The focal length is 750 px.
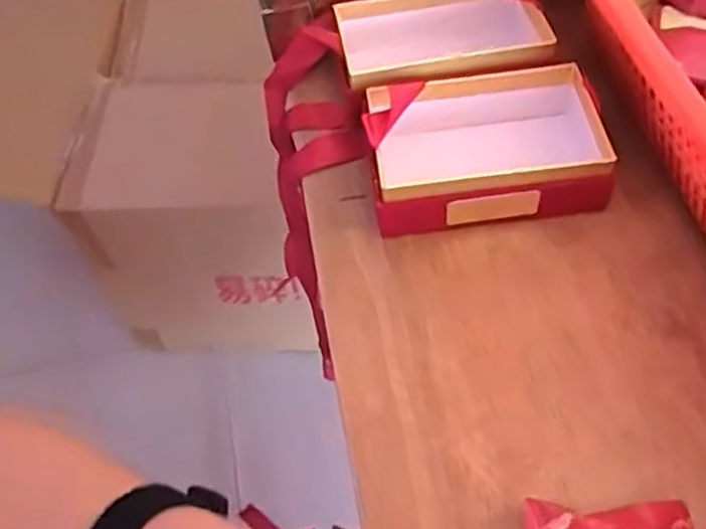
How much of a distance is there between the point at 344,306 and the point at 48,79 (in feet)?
4.303

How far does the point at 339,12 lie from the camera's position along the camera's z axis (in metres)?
0.536

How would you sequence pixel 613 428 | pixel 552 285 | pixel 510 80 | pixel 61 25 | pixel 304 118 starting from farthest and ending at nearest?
pixel 61 25 → pixel 304 118 → pixel 510 80 → pixel 552 285 → pixel 613 428

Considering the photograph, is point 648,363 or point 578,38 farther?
point 578,38

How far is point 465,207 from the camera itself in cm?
44.9

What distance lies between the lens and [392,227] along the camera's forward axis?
456 mm

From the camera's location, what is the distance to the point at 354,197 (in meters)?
0.488

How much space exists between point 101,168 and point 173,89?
0.543 ft

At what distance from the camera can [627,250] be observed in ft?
1.461

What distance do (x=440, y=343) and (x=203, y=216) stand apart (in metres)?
0.623

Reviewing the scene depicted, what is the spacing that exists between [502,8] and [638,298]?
0.231 m

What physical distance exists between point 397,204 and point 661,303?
159mm

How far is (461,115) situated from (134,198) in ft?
1.947

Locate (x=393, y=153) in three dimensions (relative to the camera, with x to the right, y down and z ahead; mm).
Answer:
(28, -77, 523)

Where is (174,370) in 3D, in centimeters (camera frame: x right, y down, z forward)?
(-30.8, 18.3, 129.7)

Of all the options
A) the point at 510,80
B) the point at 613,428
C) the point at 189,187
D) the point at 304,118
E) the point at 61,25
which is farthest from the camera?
the point at 61,25

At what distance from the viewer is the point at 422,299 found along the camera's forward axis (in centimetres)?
44.0

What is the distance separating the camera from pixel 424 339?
16.67 inches

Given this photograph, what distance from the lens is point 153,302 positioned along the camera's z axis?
1175mm

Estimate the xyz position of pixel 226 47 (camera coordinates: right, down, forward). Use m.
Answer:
(-0.237, -0.407, 1.412)

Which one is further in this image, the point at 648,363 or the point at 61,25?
the point at 61,25

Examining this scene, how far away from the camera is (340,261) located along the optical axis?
46.3cm

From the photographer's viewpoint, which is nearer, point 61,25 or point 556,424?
point 556,424
